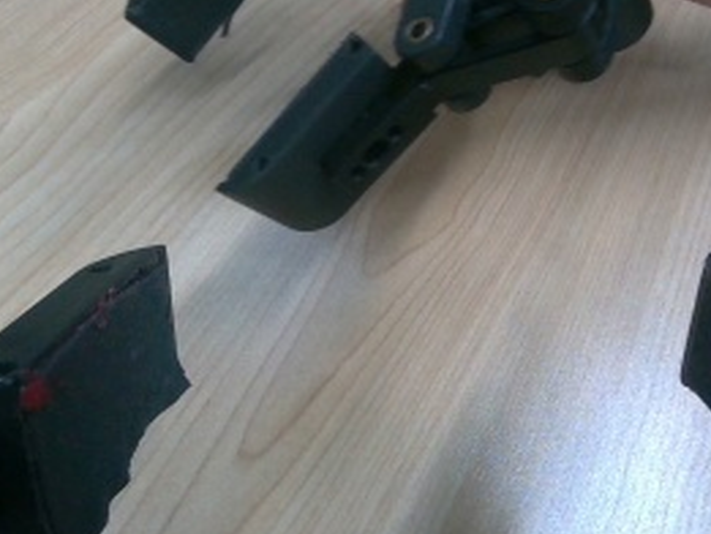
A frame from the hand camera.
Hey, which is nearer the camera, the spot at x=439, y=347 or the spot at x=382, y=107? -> the spot at x=382, y=107
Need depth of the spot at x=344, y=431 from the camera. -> roughly 14.4 cm
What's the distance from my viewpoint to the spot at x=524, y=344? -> roughly 15.8 cm
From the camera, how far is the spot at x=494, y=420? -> roughly 14.7 cm
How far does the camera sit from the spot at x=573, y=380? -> roughly 15.3 cm
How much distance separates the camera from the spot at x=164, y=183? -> roughly 18.4 cm
